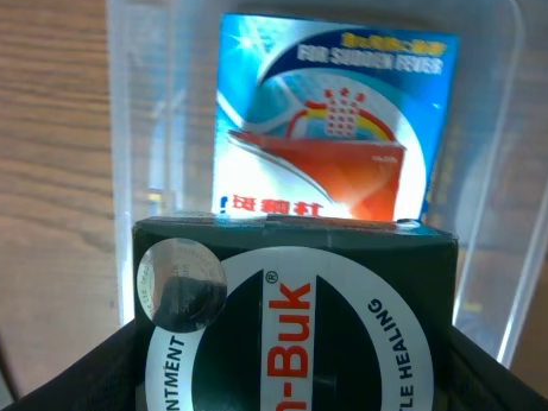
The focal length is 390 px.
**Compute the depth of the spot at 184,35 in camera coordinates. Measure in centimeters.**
19.7 cm

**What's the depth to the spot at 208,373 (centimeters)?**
7.4 cm

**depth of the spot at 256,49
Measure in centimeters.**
16.7 cm

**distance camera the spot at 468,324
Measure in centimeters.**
23.4 cm

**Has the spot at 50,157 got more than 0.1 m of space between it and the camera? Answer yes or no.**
yes

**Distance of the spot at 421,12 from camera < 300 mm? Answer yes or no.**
yes

